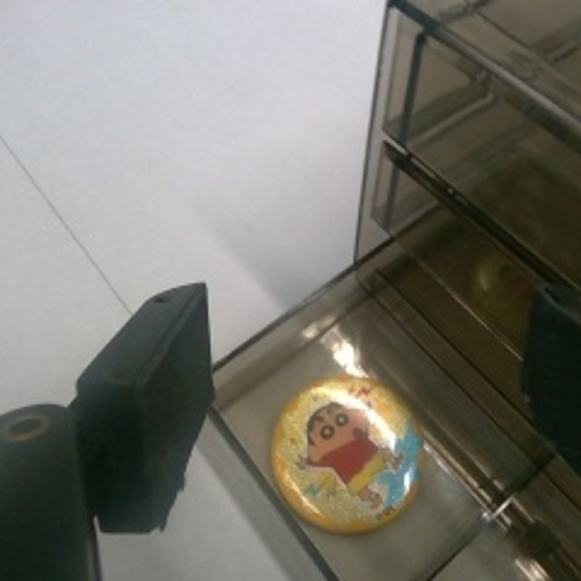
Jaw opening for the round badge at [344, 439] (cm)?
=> approx. 4.2 cm
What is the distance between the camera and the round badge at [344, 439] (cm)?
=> approx. 14.9 cm
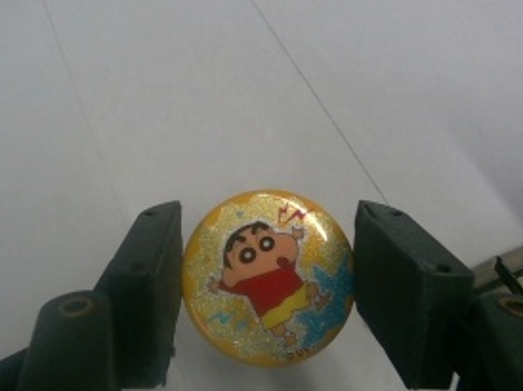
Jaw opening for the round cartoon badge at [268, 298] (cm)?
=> approx. 3.6 cm
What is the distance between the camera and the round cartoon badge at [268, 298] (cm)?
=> approx. 8.4 cm
